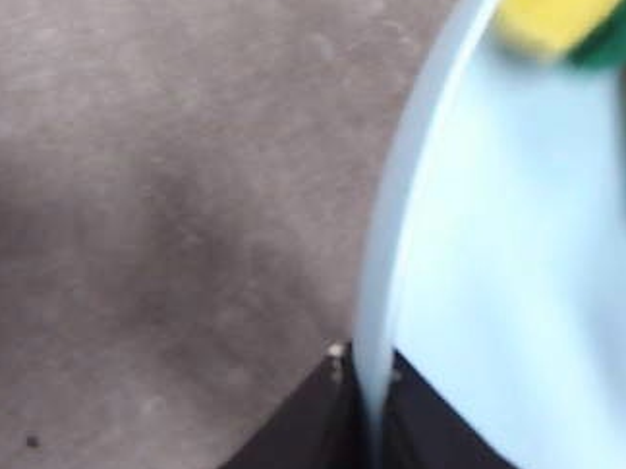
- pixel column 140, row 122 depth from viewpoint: 0.326 m
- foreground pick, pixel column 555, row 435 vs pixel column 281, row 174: pixel column 555, row 435
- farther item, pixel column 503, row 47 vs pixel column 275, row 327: pixel column 275, row 327
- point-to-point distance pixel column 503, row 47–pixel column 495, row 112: 0.012 m
